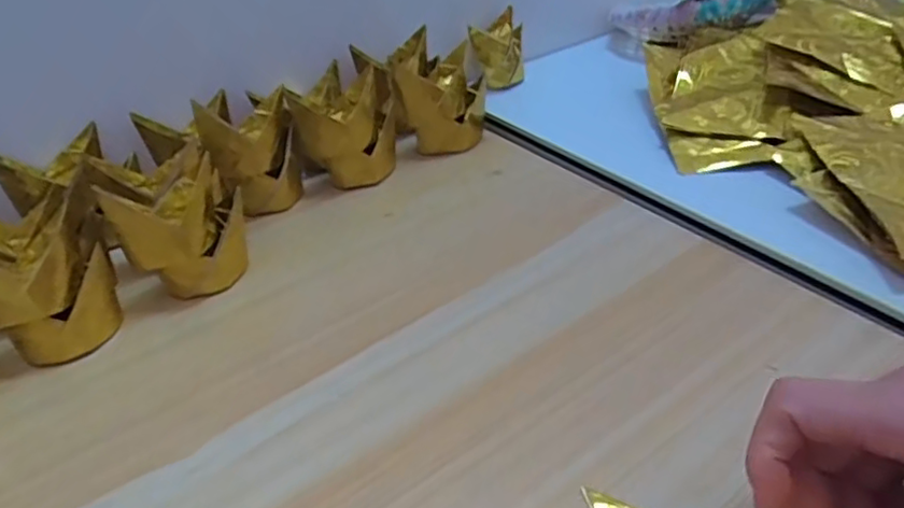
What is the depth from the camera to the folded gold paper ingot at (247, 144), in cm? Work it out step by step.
Edge pixels: (261, 99), (290, 208)
Real size across the view ≈ 6.9 cm
Size in pixels = sqrt((290 - 261)^2 + (208 - 99)^2) = 113 px
Focal length ≈ 680 px
Distance = focal length * real size / size in pixels = 680 * 6.9 / 113 = 41.5 cm
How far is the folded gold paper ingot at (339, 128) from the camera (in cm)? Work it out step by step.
Edge pixels: (358, 74), (389, 174)
Real size across the view ≈ 7.0 cm
Size in pixels = sqrt((389 - 358)^2 + (174 - 74)^2) = 105 px
Distance = focal length * real size / size in pixels = 680 * 7.0 / 105 = 45.3 cm
